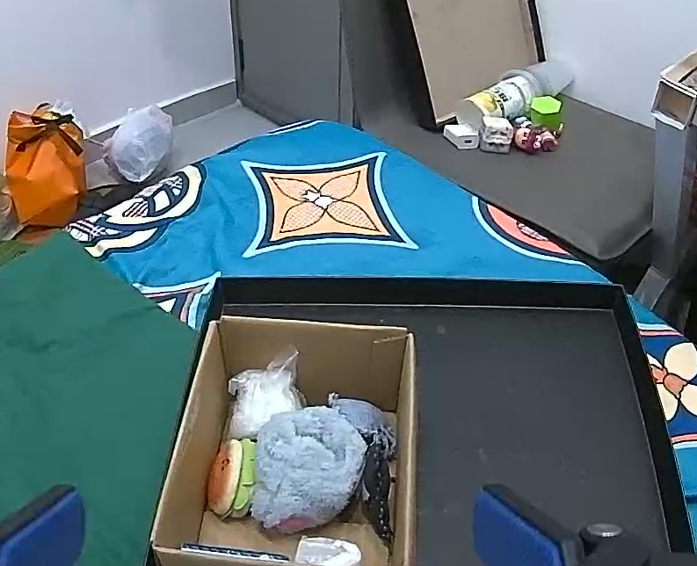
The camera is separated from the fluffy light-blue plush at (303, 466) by 42.6 centimetres.
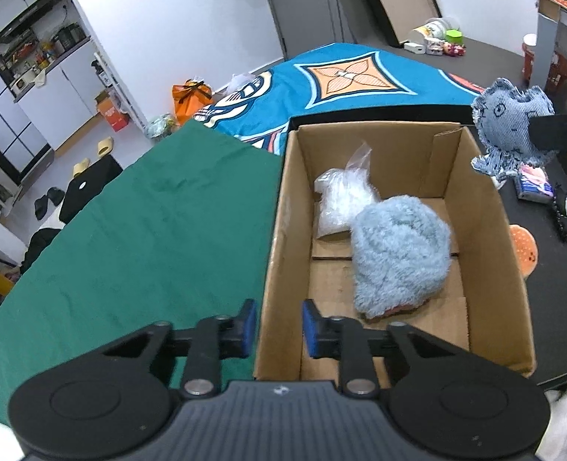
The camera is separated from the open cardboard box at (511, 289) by 12.2 centimetres.
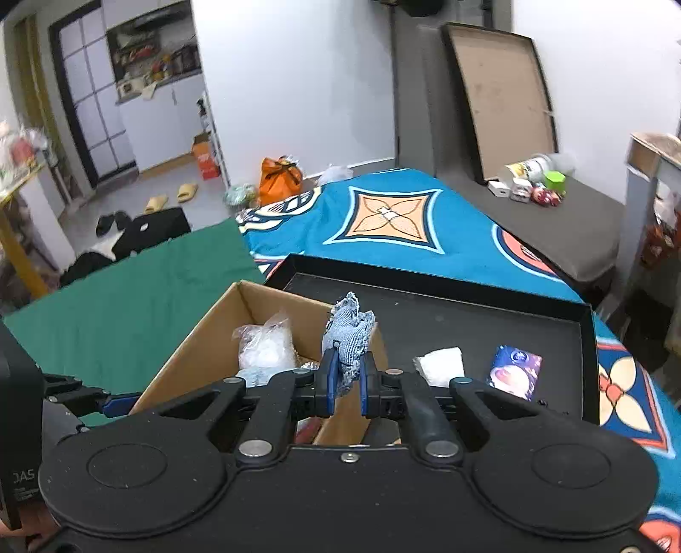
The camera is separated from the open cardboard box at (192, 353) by 25.8 centimetres.
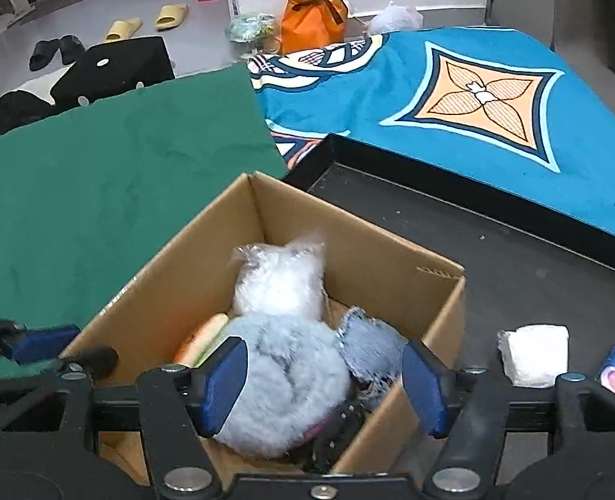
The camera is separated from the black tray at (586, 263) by 32.0 centimetres.
